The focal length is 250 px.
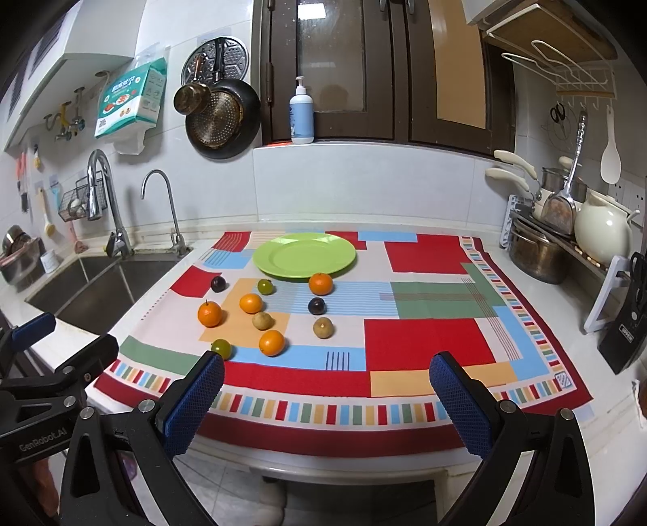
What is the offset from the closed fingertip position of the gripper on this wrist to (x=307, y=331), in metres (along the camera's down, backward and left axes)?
(0.039, -0.216, 0.029)

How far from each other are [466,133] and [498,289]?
17.70 inches

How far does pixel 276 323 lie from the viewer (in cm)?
36.1

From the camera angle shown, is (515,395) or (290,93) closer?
(515,395)

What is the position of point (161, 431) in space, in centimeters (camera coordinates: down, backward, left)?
(4.9, -5.5, 5.3)

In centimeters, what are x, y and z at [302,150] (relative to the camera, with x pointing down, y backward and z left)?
(-31.5, -55.5, 6.1)

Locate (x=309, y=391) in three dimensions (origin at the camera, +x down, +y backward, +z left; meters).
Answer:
(0.126, -0.259, 0.020)

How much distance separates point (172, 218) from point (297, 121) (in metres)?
0.489

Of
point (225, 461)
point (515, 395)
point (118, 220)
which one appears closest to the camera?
point (225, 461)

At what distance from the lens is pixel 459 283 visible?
450mm

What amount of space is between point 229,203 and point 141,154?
0.375m

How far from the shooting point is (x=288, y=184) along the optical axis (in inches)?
23.81

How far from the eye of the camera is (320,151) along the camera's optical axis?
21.84 inches

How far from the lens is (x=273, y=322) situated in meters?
0.363

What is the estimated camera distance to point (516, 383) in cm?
23.4

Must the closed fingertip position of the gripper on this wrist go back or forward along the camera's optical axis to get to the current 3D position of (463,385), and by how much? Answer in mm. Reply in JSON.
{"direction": "back", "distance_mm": 53}

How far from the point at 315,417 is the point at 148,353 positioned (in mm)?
264

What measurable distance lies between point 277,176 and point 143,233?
53.7 centimetres

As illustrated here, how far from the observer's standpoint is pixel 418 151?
0.530m

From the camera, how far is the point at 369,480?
0.169 meters

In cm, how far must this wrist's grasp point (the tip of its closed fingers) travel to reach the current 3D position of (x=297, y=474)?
15.1

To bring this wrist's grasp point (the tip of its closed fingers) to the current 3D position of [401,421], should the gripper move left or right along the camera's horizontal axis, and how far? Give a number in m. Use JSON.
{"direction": "right", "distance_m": 0.075}

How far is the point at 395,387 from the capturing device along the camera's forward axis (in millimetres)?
260

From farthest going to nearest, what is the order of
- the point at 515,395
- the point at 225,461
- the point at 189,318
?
1. the point at 189,318
2. the point at 515,395
3. the point at 225,461

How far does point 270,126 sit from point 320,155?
183mm

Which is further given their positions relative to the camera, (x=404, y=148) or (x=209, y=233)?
(x=209, y=233)
